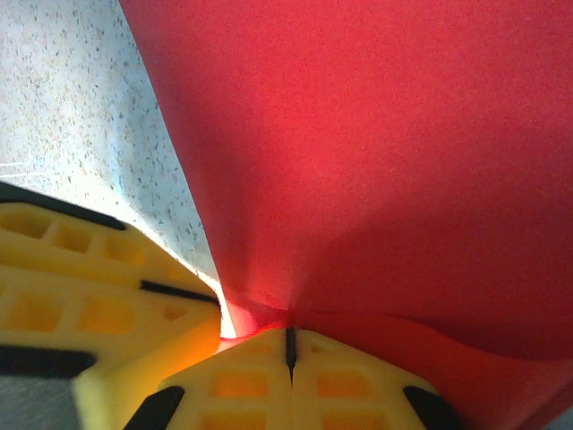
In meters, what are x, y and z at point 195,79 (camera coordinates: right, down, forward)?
(-0.026, -0.039, 0.099)

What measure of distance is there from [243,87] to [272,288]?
52 mm

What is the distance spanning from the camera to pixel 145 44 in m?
0.114

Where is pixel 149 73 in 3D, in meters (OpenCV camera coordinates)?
(-0.046, -0.048, 0.116)

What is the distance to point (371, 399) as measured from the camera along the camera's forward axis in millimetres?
59

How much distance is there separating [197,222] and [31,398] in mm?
69

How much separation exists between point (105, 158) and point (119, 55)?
0.162 feet

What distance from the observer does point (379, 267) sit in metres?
0.070

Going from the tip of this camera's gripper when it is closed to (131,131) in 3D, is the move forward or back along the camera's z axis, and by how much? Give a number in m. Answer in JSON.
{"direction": "forward", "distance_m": 0.043}

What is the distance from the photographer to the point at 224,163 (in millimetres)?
98

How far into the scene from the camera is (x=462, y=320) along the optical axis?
0.061m

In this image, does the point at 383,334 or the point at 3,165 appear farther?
the point at 3,165

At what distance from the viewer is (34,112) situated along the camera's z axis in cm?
22.5

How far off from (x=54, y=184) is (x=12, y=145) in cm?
10.5

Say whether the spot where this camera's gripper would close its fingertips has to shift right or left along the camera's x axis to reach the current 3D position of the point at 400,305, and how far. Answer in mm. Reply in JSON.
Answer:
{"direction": "right", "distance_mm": 21}

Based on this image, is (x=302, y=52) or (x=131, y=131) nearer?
(x=302, y=52)

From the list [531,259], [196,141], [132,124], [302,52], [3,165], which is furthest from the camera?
[3,165]

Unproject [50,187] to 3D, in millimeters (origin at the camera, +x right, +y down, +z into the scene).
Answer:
(-161, -21, 236)

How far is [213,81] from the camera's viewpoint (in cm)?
9.3

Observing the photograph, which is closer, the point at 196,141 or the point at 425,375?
the point at 425,375

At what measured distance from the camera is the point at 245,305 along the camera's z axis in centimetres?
10.5

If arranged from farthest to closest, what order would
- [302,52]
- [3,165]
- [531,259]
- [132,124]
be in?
[3,165] > [132,124] > [302,52] > [531,259]

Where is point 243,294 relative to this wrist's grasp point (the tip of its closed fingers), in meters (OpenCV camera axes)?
(-0.014, -0.012, 0.012)

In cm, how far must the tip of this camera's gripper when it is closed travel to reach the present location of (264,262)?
2.4

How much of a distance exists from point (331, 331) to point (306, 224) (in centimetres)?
2.6

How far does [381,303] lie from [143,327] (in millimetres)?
49

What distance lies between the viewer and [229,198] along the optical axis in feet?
0.326
